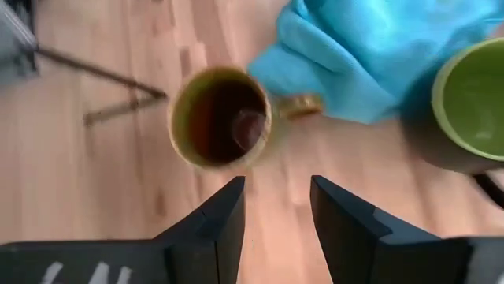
Q: Work out the vector from the gripper's fingertips to the mug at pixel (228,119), giving x, y, z in meters along the camera axes x right, y down, z forward.
A: (-0.046, -0.048, 0.215)
Q: Position of the handle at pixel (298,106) w.r.t. the fingertips, camera axes x right, y down, z forward, in meters.
A: (0.025, -0.050, 0.116)
